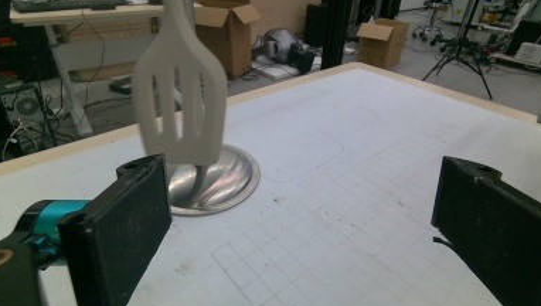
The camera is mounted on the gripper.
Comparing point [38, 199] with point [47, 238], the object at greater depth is point [38, 199].
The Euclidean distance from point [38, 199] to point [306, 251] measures 30.6 centimetres.
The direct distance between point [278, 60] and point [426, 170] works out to 244.1 centimetres.
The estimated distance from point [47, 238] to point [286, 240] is 26.0 centimetres.
